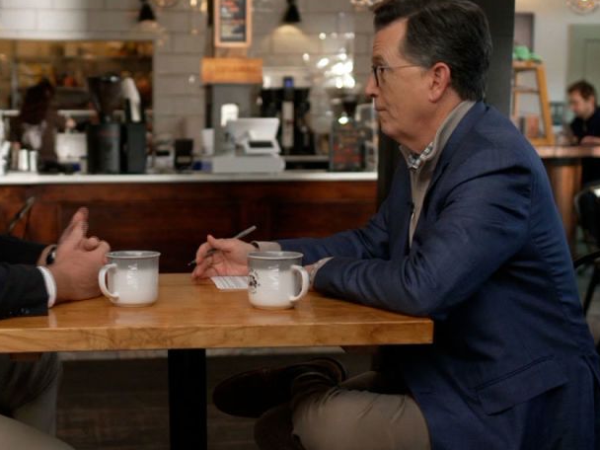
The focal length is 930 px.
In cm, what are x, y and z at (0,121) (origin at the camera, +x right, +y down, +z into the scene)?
(-184, -64, 556)

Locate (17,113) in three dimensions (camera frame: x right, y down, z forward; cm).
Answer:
(-199, -79, 640)

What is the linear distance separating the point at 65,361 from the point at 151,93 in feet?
20.8

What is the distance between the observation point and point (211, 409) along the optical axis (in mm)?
3920

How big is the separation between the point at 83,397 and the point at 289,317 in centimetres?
270

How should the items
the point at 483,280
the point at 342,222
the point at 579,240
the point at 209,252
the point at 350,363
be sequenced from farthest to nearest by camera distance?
1. the point at 579,240
2. the point at 342,222
3. the point at 350,363
4. the point at 209,252
5. the point at 483,280

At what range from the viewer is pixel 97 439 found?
3472mm

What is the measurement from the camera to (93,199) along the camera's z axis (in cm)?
547

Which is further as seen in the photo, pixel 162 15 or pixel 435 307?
pixel 162 15

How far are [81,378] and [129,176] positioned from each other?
1.55 meters

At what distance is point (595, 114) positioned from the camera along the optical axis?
849 centimetres

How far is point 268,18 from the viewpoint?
11.0 meters

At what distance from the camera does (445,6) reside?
6.48 feet

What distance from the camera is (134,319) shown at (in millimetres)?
1560

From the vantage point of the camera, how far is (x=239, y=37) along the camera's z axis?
7.47 metres

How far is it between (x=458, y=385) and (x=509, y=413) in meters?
0.11

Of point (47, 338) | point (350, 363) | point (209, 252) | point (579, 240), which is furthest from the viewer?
point (579, 240)

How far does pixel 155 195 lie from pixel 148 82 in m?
5.49

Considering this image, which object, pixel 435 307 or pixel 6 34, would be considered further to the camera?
pixel 6 34

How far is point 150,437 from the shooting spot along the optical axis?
3.53m

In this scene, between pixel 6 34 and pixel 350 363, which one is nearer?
pixel 350 363

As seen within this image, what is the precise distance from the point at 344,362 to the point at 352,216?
1324 millimetres

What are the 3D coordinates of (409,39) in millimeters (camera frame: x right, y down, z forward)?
(220, -380, 1973)
